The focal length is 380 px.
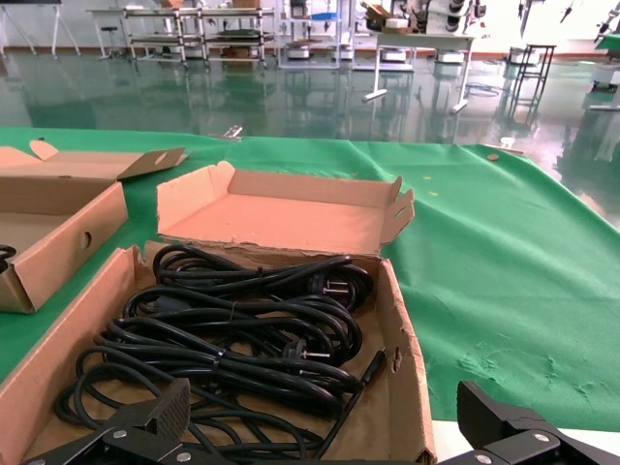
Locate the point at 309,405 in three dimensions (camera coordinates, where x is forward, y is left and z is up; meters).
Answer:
(0.261, 0.002, -0.119)

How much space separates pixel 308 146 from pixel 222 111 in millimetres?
2730

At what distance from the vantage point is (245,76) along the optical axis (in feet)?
13.413

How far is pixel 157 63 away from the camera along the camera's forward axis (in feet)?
14.583

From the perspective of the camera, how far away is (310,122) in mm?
3001

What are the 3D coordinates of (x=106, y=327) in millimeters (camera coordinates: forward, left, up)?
(327, 179, -82)

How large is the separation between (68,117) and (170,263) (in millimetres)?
3278

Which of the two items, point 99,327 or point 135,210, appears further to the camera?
point 135,210

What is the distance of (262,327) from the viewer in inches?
12.18

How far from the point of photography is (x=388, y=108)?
331.0 cm

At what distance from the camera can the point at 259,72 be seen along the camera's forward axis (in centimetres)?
424.7

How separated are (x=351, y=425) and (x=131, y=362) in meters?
0.164

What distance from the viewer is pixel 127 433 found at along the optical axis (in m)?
0.100

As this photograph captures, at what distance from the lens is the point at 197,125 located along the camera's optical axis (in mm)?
2916

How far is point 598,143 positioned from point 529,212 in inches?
108.40

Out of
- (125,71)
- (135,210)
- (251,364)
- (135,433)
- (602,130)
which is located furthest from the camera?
(125,71)

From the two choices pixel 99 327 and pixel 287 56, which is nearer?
pixel 99 327

